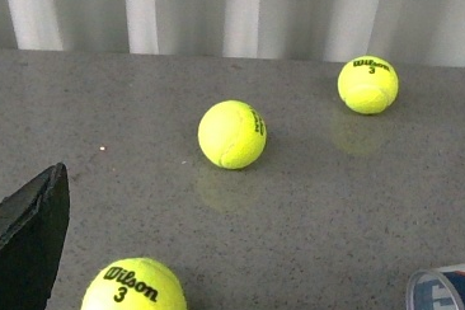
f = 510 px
### Lateral offset, tool tip to the ball at (134, 304), in mm?
64 left

### How far must the jaws travel forward to reach the level of the ball at (134, 304), in mm? Digits only.
120

